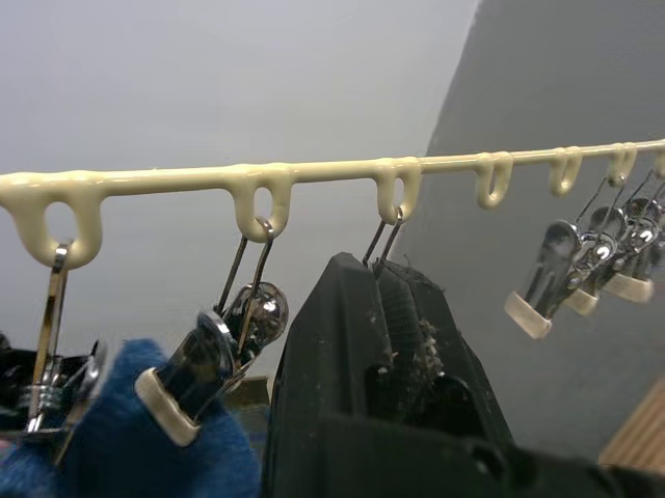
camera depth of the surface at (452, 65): 0.924 m
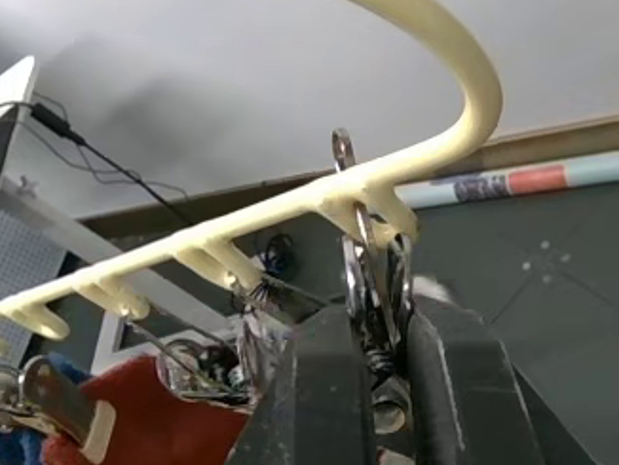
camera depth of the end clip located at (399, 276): 0.096 m
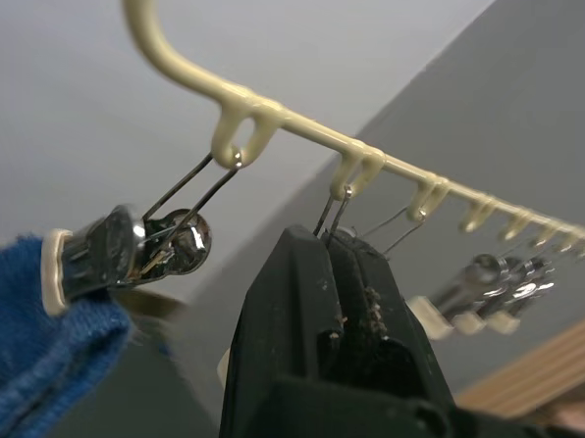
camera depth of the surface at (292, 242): 0.083 m
